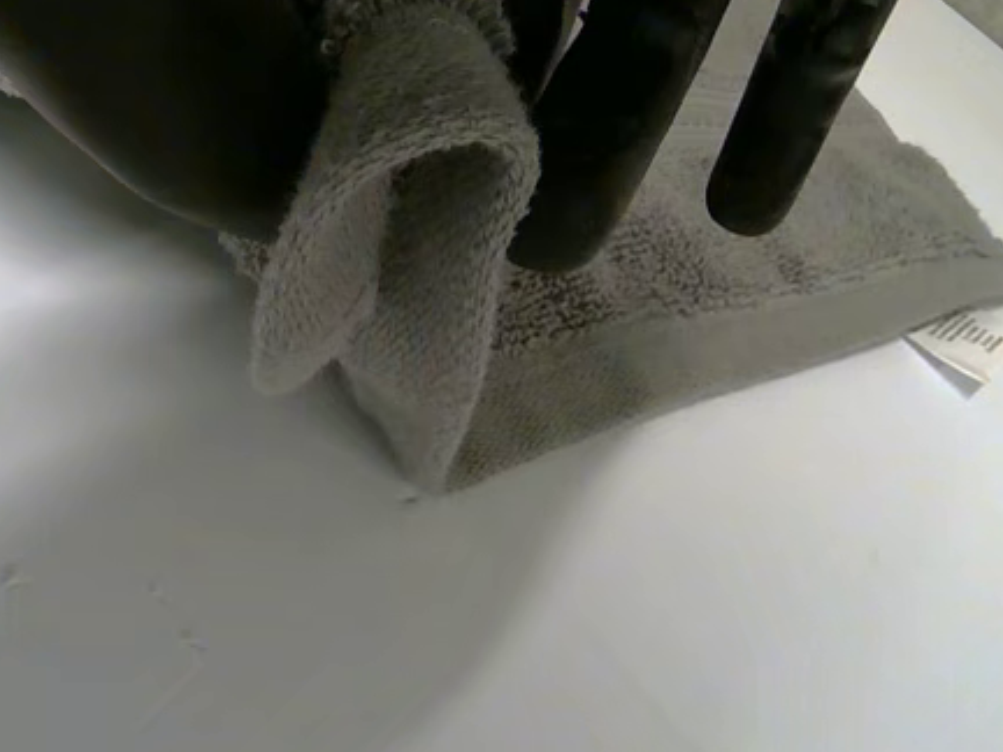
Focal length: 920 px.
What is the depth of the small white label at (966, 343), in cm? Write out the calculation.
Physical size ≈ 2.0 cm
Endpoints: (942, 319), (993, 369)
Size in the image = √((993 - 942)² + (369 - 319)²) = 71 px
Distance = focal length · physical size / size in the image = 920 · 2.0 / 71 = 25.9 cm
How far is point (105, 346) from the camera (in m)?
0.147
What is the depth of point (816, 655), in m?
0.172
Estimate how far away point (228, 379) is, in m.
0.153
